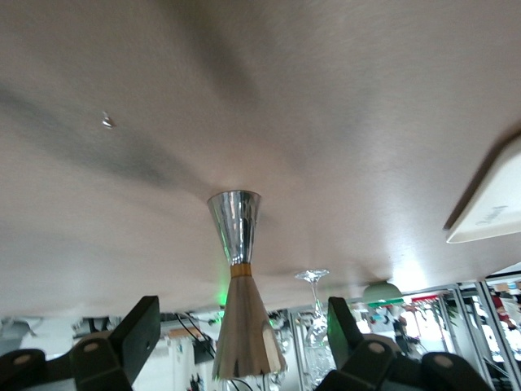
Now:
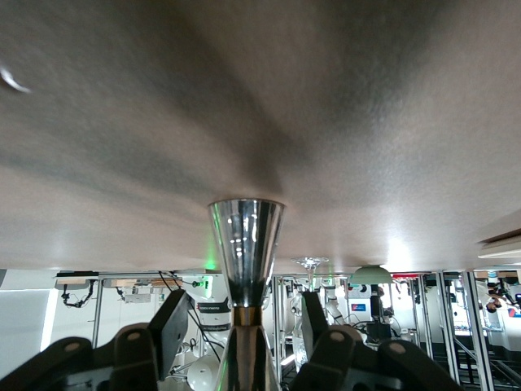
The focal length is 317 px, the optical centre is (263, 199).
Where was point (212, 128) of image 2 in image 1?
[197, 134]
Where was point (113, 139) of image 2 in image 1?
[147, 146]
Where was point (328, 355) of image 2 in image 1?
on the gripper
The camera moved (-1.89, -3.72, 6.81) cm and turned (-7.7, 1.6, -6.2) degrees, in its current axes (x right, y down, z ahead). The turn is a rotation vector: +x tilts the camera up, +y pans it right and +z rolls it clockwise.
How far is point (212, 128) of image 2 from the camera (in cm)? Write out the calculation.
Match in image 1: (197, 134)
Lens distortion: small
With the camera's turn undone = (197, 134) rotated by (7.7, -1.6, 6.2) degrees = (195, 80)
Parallax in y = 80 - 128 = -48 px
Pixels from centre = 80 - 199 = -119 px
Depth = (focal length · move down - pixels from centre · move ahead) / parallax = (317 · (-3.72) - (-119) · 6.81) / (-48) = (-1179.24 - (-810.39)) / (-48) = -368.85 / (-48) = 7.7 cm
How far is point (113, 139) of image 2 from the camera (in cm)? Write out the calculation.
Match in image 1: (147, 146)
Lens distortion: small
With the camera's turn undone = (147, 146) rotated by (7.7, -1.6, 6.2) degrees = (142, 87)
Parallax in y = 87 - 139 = -52 px
Pixels from centre = 87 - 199 = -112 px
Depth = (focal length · move down - pixels from centre · move ahead) / parallax = (317 · (-3.72) - (-112) · 6.81) / (-52) = (-1179.24 - (-762.72)) / (-52) = -416.52 / (-52) = 8.0 cm
